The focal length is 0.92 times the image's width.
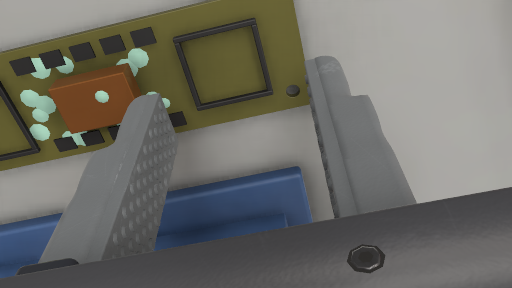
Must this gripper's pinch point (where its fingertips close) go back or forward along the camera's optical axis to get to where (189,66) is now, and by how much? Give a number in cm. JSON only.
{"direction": "forward", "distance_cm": 2.5}

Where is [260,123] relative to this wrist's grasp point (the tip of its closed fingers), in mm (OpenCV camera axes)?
(8, 5, 43)

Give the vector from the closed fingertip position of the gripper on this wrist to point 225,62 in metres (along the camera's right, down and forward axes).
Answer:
(-0.006, -0.017, 0.025)

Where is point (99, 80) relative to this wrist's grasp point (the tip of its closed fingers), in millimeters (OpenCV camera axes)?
(-51, -10, 18)

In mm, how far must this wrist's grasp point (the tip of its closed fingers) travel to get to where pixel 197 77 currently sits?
35

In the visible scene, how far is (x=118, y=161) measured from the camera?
120mm

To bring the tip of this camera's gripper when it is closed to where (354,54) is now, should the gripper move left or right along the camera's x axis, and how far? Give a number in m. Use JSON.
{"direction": "right", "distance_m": 0.044}

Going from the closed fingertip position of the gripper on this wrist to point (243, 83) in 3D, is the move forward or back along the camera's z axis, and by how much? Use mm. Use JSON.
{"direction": "forward", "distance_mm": 29}

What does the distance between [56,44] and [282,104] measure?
0.088m

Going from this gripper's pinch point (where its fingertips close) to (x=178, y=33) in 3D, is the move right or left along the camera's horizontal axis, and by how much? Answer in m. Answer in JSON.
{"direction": "left", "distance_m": 0.023}

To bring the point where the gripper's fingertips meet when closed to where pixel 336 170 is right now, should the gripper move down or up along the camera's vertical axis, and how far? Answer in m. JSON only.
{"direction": "down", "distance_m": 0.019}

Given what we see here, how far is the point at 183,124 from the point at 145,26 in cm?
4.2

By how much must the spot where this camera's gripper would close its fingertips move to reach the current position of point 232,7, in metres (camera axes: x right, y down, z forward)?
(-0.002, -0.035, 0.013)

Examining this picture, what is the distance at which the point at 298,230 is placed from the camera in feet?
0.223

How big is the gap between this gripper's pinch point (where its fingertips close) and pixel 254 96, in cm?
3.1

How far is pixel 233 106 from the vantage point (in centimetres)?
19.0

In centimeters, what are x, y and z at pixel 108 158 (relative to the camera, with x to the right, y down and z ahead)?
(-3.8, 0.4, 12.3)

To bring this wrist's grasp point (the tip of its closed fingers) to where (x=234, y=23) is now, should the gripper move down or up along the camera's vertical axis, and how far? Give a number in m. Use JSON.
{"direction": "up", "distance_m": 0.030}

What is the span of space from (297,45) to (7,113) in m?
0.119

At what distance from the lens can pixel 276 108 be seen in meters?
0.191
